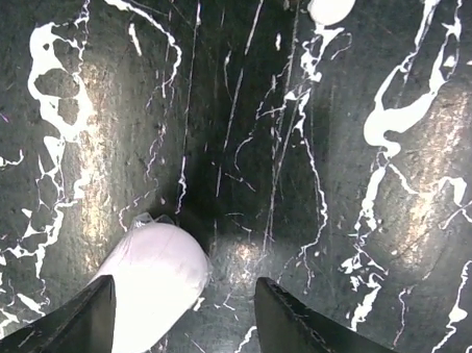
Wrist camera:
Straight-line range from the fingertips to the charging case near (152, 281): 1.7 cm.
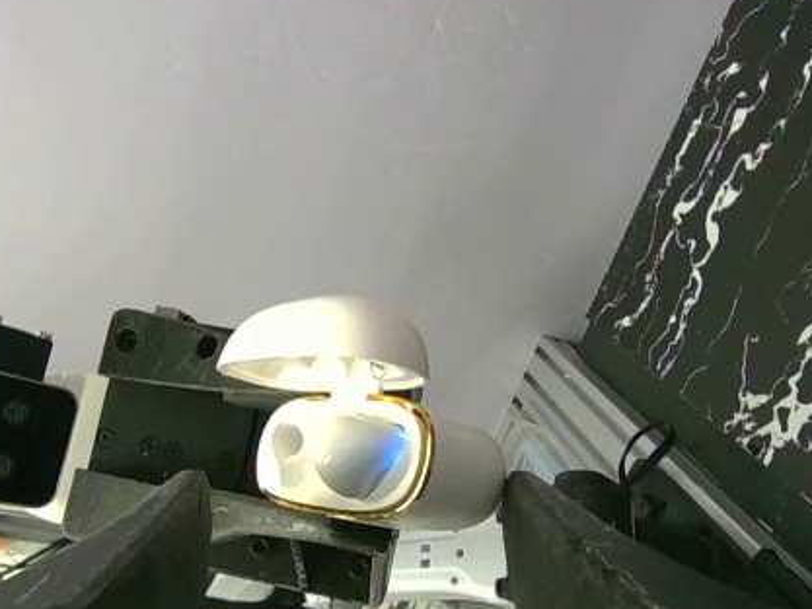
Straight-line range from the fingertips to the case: 2.6 cm.
